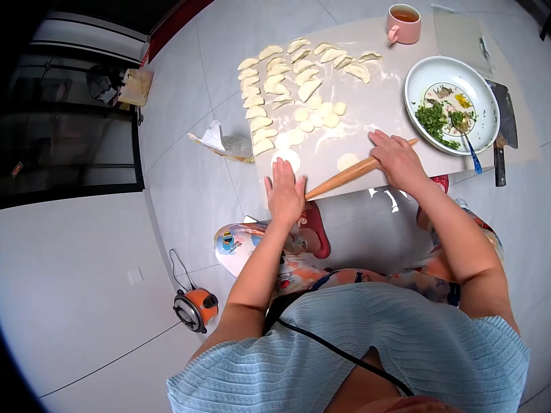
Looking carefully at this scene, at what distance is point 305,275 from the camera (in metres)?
0.523

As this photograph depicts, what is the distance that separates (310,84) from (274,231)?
1.228 ft

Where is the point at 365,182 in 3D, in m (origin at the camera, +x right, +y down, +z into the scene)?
(0.199, -0.054, 0.445)

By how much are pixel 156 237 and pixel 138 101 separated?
1.036 metres

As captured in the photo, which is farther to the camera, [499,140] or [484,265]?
[499,140]

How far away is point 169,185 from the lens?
128.4 centimetres

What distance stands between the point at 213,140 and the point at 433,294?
79.4cm

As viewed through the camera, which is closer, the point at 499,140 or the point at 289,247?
the point at 499,140

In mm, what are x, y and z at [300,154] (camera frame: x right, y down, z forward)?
(59, -129, 514)

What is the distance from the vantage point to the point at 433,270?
0.347 meters

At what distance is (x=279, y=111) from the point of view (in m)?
0.528

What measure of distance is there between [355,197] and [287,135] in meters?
0.428

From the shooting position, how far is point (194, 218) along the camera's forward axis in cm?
119.9

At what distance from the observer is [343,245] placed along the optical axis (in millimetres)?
828

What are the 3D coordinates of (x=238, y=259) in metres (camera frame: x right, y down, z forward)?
(-0.087, 0.120, 0.472)

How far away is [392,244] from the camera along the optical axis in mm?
746

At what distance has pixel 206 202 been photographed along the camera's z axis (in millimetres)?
1129

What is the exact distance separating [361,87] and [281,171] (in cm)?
29.1

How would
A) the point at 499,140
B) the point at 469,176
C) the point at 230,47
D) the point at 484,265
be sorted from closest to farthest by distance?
the point at 484,265 → the point at 499,140 → the point at 469,176 → the point at 230,47

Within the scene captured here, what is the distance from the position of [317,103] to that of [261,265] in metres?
0.400

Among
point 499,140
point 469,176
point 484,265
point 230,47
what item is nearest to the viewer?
point 484,265

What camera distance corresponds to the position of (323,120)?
47.3cm

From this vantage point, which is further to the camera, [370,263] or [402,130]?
[370,263]
